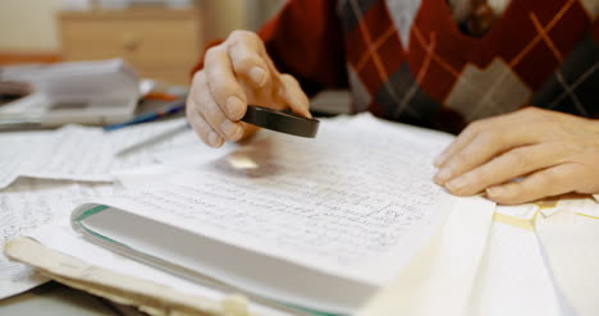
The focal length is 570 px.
(1) Please compare the wooden cabinet at (137, 40) and the magnifying glass at (280, 122) and say which is nearer to the camera.
[A] the magnifying glass
[B] the wooden cabinet
Solution: [A]
(2) Tell me the distance from the camera to the pen at (149, 115).
[A] 472 mm
[B] 317 mm
[C] 705 mm
[D] 212 mm
Solution: [C]
